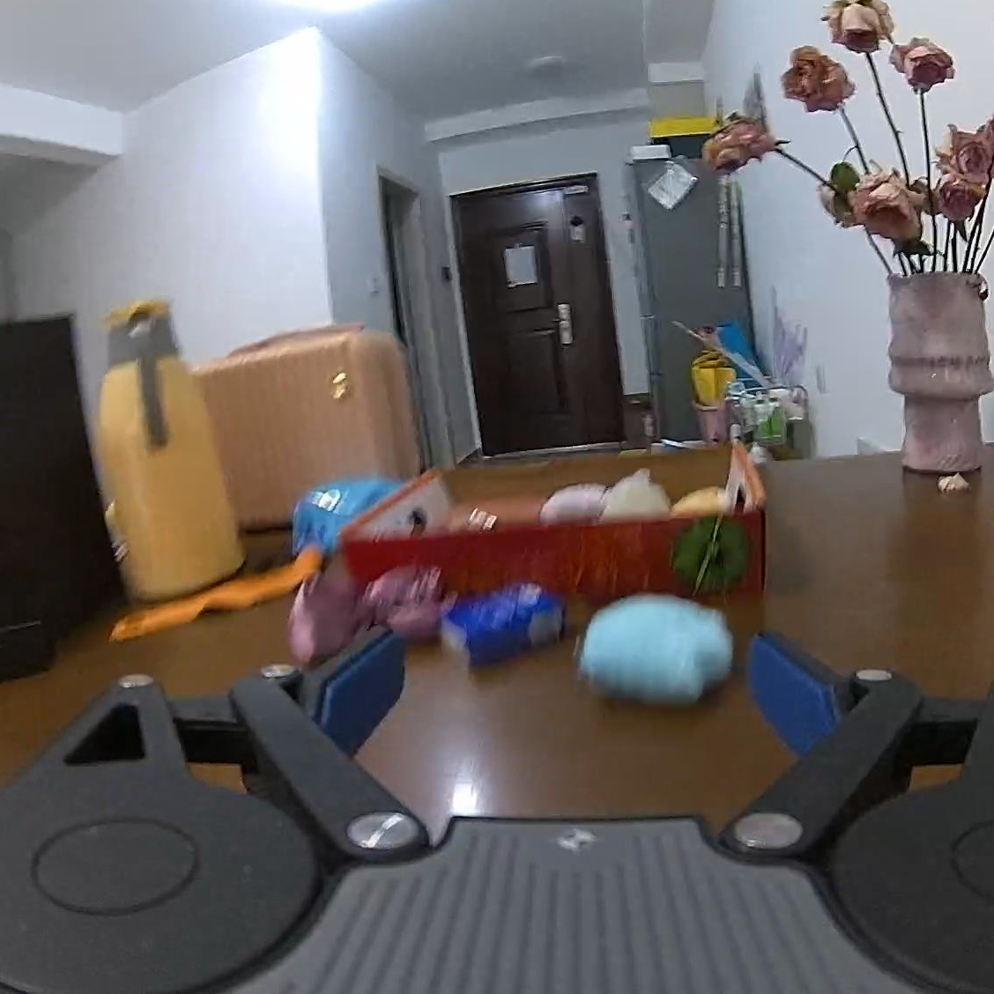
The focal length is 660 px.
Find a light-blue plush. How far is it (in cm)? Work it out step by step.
Location: (656, 647)
Edges: (582, 638), (733, 660)
Apparent size = sqrt((733 - 582)^2 + (660 - 638)^2) = 153 px
Real size: about 8.5 cm
Depth = focal length * real size / apparent size = 660 * 8.5 / 153 = 36.7 cm
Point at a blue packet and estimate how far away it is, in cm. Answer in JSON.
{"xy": [502, 620], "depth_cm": 41.3}
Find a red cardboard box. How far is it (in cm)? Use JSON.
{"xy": [560, 554], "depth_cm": 46.7}
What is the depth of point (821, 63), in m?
0.53
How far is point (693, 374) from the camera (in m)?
3.22
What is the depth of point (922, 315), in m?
0.66
